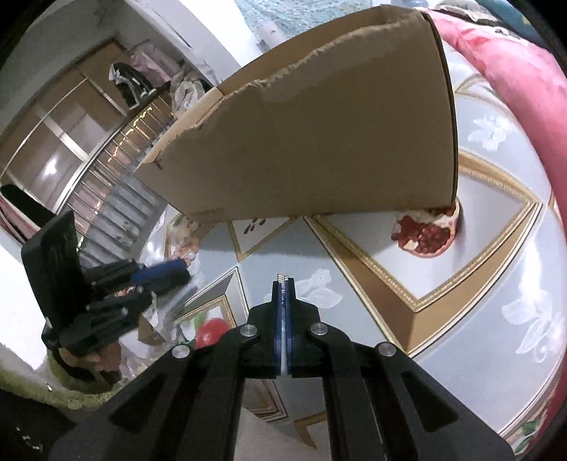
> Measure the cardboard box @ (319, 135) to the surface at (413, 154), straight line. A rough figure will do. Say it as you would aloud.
Five centimetres
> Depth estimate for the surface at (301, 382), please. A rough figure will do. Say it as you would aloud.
Eleven centimetres
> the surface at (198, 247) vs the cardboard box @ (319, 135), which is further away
The surface at (198, 247)
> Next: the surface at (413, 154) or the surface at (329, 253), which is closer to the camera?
The surface at (413, 154)
